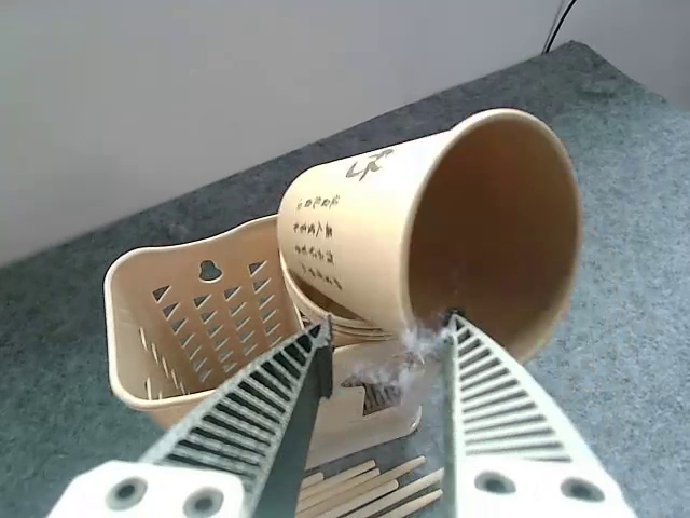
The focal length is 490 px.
Estimate the true distance between the basket at [184, 323] and the point at [444, 82].
=> 425 millimeters
How far does the point at [612, 175] lie from the point of view of this shot?
=> 478 millimeters
Along the viewing direction, how far away is the basket at [184, 323]?
=> 257 millimeters
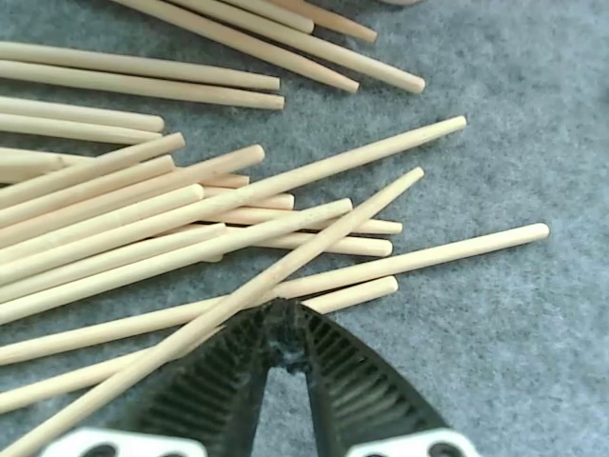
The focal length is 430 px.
Estimate the true distance between the point at [22, 357] and the chopsticks at [144, 224].
=> 53 millimeters
How far does the point at [37, 279] lie from the point of view of this shot?
=> 126 millimeters
Along the viewing direction, how far away is the chopsticks at [144, 224]?
=> 130 millimeters
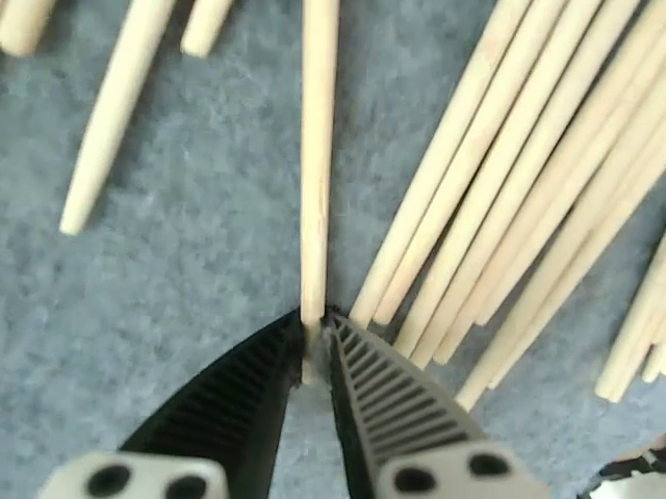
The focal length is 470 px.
Estimate the true distance between the point at [61, 179] and the single chopstick at [317, 157].
=> 49 millimeters
How far does the single chopstick at [317, 157] lie from the point of view of this shot?
=> 92 millimeters
Along the viewing direction, how far away is the point at [658, 103]?
=> 98 millimeters
